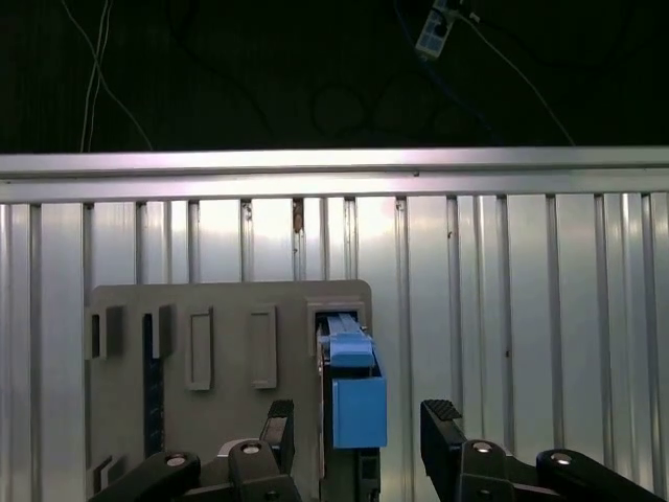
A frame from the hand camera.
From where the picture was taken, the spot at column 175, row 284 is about 306 millimeters away.
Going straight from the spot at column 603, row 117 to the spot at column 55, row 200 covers 1392 millimeters.
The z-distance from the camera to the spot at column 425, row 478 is 317 millimeters.
